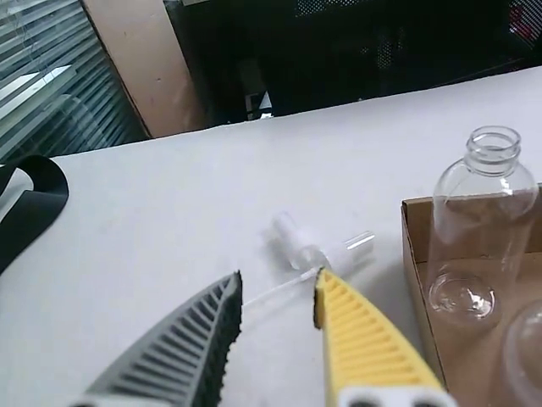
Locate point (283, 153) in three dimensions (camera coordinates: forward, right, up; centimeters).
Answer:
(40.7, 1.3, 5.4)

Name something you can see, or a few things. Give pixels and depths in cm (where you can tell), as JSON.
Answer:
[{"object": "bottle", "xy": [483, 220], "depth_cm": 16.8}, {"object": "box", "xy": [415, 246]}]

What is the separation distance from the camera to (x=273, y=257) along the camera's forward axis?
299 mm

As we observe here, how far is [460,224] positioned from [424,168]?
17.6 centimetres

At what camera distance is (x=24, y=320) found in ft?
1.00

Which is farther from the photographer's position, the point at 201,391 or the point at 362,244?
the point at 362,244

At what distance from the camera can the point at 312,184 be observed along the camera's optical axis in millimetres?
356

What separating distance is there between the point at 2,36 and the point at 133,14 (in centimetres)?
40.0

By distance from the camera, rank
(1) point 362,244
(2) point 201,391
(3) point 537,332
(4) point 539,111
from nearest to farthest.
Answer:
(2) point 201,391
(3) point 537,332
(1) point 362,244
(4) point 539,111

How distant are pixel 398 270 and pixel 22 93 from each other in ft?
2.85

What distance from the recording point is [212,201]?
1.221 ft

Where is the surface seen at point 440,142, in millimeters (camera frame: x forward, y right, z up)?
(361, 159, 58)

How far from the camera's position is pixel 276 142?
16.86 inches

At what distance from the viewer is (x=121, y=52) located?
3.625 ft

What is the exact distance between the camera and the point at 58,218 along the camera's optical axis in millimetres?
409

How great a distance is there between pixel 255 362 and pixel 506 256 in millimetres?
151

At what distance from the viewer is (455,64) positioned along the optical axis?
56.7cm

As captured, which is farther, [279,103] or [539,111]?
[279,103]
